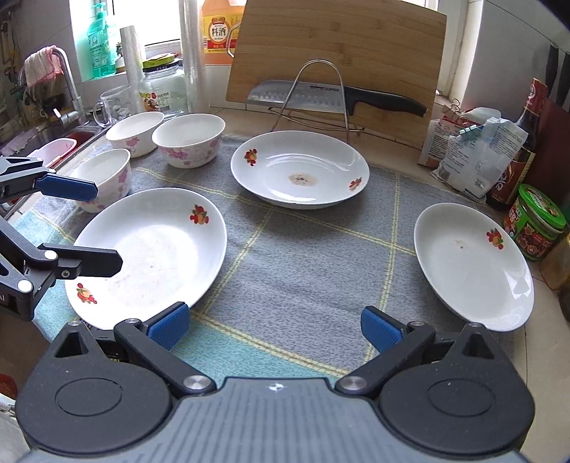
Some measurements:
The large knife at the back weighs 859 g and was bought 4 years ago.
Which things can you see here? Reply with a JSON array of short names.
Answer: ["white plates", "white bowls", "grey-blue cloth", "large knife with a black handle", "wooden board", "metal wire rack", "glass mug", "glass jar", "dark bottle", "jar with a green lid", "crumpled packet", "tap", "pink and white towel", "orange container", "teal bottle", "black robot parts"]
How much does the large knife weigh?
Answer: The large knife weighs 859 g.
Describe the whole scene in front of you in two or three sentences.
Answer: A table covered with a grey-blue cloth holds three white plates with small red flower designs, and a group of white bowls stands at the left. Behind them are a wire rack, a large knife and a wooden board, with a tap on the left and a dark bottle, a crumpled packet and a green-lidded jar on the right. Black robot parts reach in from the left and along the bottom.
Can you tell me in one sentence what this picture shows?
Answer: It shows a kitchen table with a grey-blue cloth on it, set with white plates and bowls, with black robot parts reaching in at the edges and a large knife and a wooden board at the back.
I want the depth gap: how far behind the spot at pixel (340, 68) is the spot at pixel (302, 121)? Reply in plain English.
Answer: The depth gap between the spot at pixel (340, 68) and the farther spot at pixel (302, 121) is 144 millimetres.
